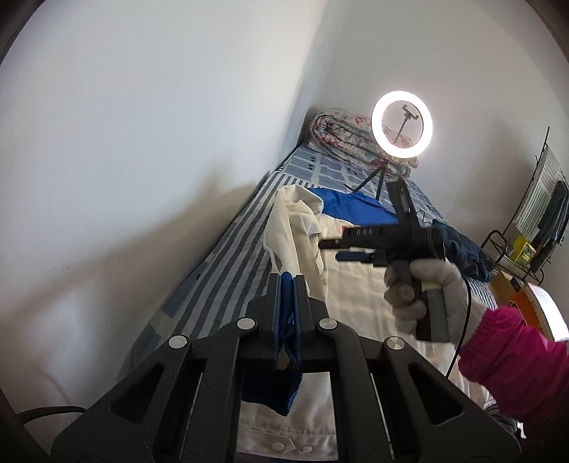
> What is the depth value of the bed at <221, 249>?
Roughly 38.8 cm.
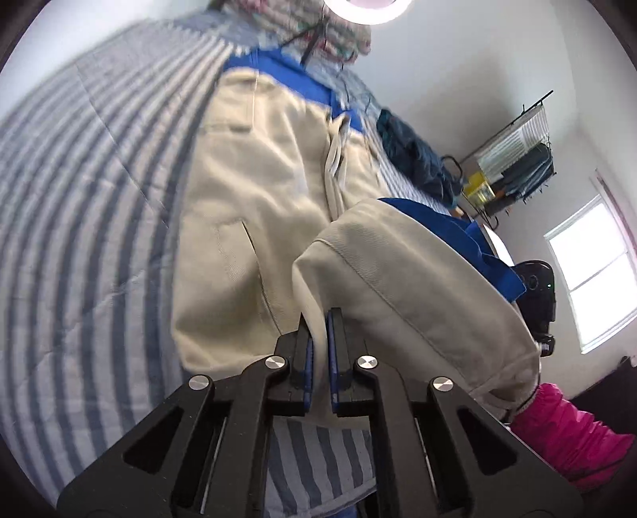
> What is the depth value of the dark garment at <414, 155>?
Roughly 56.3 cm.
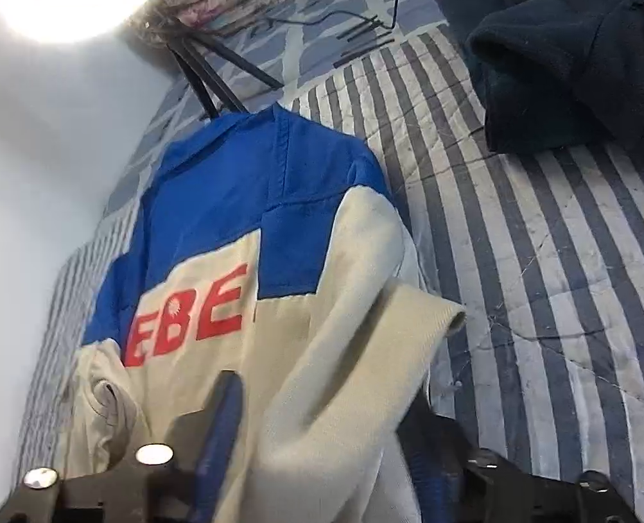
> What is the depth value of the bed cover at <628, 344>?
Roughly 13.1 cm.
